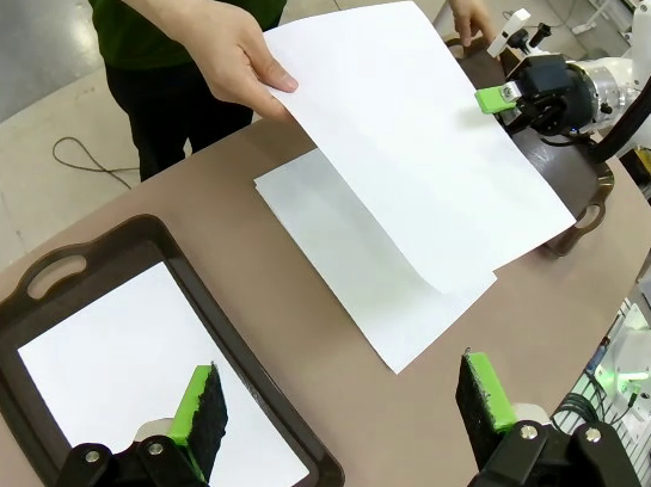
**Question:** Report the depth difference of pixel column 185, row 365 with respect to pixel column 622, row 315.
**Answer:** -0.351 metres

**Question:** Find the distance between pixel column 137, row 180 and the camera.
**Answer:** 1.436 metres

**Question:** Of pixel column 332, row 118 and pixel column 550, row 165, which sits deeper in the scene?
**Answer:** pixel column 550, row 165

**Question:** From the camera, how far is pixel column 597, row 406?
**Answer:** 0.724 metres

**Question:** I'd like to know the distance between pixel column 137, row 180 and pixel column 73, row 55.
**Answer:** 0.746 metres

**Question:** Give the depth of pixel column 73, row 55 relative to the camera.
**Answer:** 1.540 metres

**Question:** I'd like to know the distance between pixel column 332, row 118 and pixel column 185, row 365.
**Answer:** 0.305 metres

